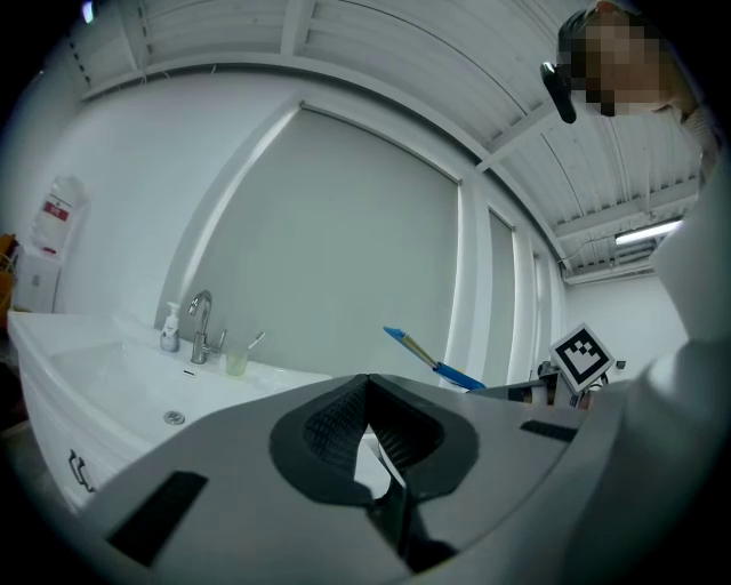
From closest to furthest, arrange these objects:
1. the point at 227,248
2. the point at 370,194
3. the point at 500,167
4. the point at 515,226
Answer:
the point at 227,248, the point at 370,194, the point at 500,167, the point at 515,226

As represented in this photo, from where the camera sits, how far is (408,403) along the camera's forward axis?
0.07 meters

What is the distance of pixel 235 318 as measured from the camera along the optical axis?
0.67 meters

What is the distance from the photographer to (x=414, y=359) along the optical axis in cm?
97.5

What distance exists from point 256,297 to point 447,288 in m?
1.16

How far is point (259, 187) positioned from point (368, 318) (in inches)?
36.77

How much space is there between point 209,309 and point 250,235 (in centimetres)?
42.9

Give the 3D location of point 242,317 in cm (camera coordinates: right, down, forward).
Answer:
(-55.9, 10.7, 68.5)

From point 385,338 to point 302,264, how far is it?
586 millimetres

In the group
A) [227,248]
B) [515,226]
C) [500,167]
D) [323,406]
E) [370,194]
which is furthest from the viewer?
[515,226]

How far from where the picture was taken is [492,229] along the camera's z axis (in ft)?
5.02

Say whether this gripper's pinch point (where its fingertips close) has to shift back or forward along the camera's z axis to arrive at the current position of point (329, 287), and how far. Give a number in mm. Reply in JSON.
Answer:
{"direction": "forward", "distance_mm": 741}

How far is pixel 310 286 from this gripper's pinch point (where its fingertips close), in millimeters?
766

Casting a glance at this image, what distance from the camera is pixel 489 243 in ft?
3.91

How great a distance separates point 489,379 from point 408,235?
1.41 meters

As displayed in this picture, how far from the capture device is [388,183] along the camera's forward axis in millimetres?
1088

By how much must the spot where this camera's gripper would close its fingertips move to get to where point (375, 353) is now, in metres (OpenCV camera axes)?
(0.042, 0.269, 0.783)

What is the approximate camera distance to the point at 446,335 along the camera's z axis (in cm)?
109.0

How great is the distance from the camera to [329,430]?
67 mm

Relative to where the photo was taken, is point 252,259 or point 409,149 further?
point 409,149

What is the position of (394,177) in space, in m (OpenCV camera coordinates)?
(0.211, -0.848, 1.115)

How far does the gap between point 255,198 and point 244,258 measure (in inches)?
13.60

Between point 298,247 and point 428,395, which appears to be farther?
point 298,247

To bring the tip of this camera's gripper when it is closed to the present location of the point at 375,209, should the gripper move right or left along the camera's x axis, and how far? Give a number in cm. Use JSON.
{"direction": "right", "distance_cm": 5.1}

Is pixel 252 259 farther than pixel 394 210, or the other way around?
pixel 394 210

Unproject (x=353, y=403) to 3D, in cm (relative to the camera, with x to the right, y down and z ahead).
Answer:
(-0.7, 6.1, 8.6)

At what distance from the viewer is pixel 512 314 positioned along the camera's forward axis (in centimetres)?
147.8
